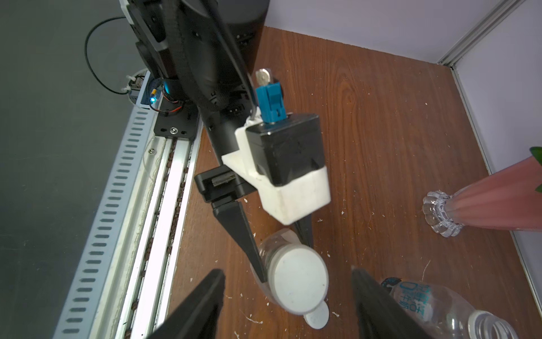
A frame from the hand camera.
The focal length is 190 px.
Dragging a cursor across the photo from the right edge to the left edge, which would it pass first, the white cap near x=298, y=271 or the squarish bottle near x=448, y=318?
the squarish bottle
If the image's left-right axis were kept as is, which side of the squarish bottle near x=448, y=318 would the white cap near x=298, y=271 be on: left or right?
left
